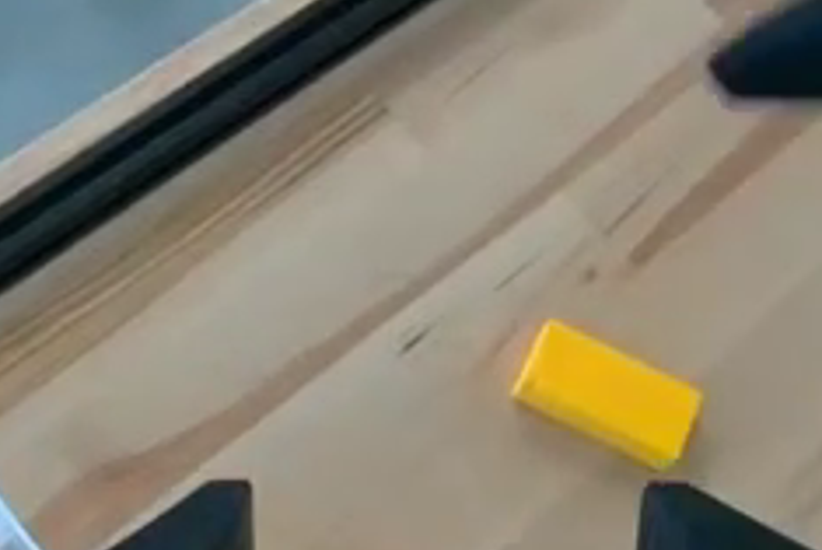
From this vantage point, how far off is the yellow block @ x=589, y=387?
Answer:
40 centimetres
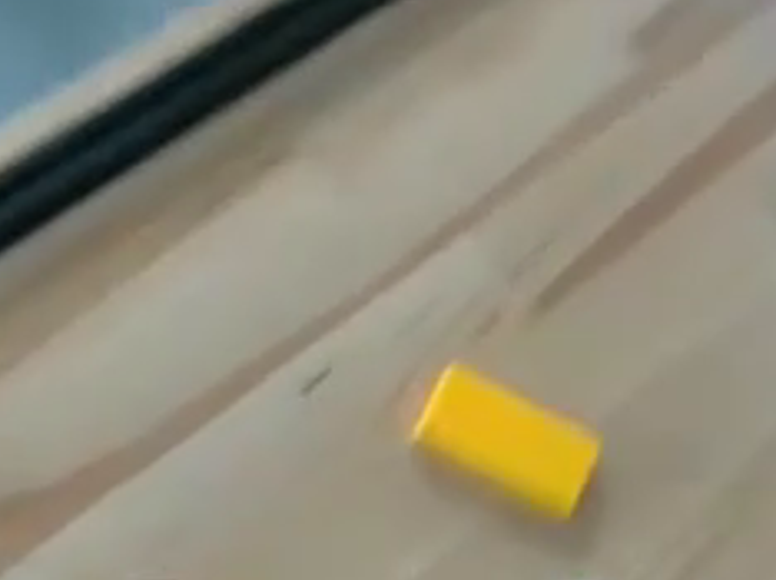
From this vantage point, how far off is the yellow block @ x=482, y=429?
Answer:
38 centimetres
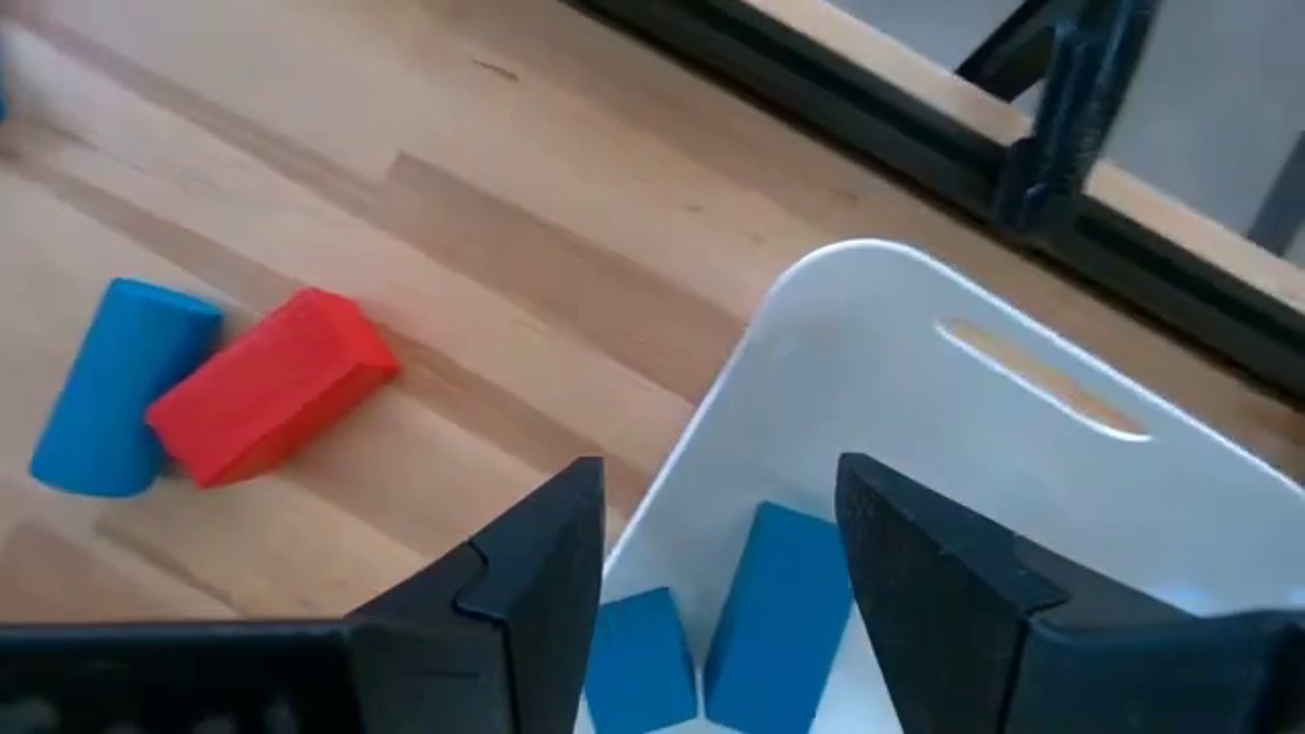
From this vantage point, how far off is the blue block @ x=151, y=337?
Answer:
20 centimetres
